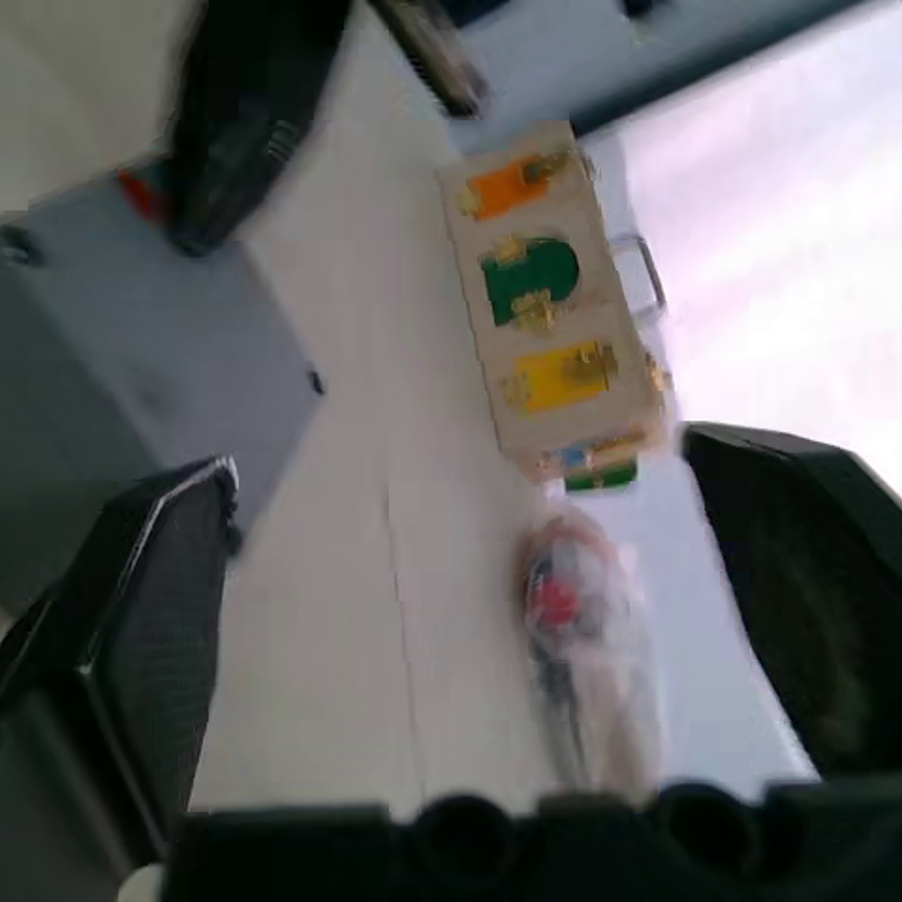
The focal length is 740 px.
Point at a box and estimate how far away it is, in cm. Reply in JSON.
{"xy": [570, 374], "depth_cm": 53.7}
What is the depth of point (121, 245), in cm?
13.2
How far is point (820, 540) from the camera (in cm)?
7.0
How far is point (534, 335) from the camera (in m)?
0.55
